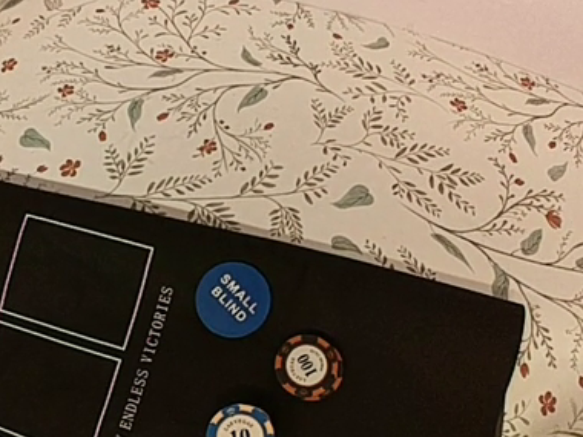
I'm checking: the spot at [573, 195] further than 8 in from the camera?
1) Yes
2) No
1) Yes
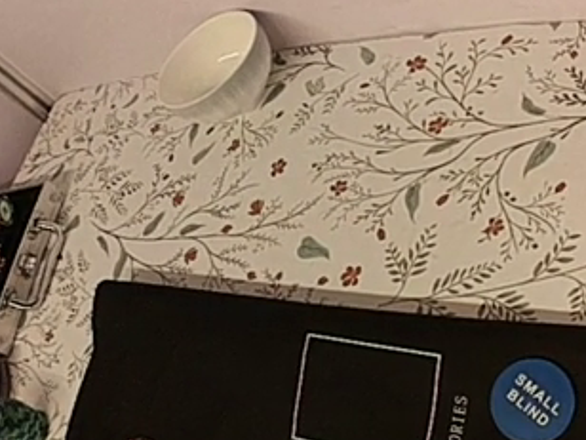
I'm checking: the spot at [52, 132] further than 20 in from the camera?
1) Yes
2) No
1) Yes
